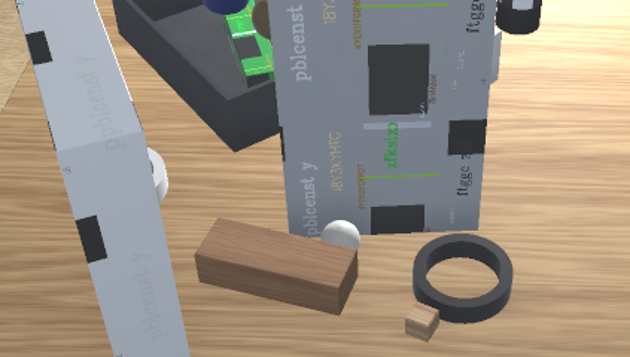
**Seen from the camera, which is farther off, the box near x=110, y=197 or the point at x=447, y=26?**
point at x=447, y=26

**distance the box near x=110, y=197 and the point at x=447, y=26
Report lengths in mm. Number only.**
331

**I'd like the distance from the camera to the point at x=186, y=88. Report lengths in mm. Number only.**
1202

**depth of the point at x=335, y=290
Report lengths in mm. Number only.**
940

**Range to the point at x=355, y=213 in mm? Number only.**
1021

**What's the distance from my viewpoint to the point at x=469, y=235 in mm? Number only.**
1001

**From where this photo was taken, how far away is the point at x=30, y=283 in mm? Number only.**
1020

